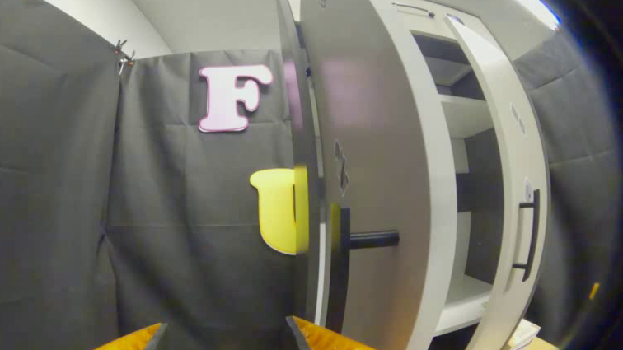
Prompt: Which is at less depth: the surface at (67, 193) or the surface at (16, 286)?
Response: the surface at (16, 286)

Prompt: In this photo, does the surface at (241, 102) lie less than 0.75 m from the point the shot was taken from?
Response: no

Prompt: Has the surface at (31, 143) got more than 0.2 m of space between it and the camera?
Response: yes

Prompt: depth from camera for the surface at (278, 305)
Response: 0.864 m

Prompt: Quick sanity check: the surface at (61, 239) more than 0.2 m out from the camera?
Response: yes

Prompt: Work out how far the surface at (16, 286) is from the surface at (241, 102).
Response: 1.078 m

Prompt: distance from camera to the surface at (250, 347)?
Response: 0.807 m

Prompt: dist the surface at (61, 239) to the surface at (67, 193)?
Response: 0.170 m

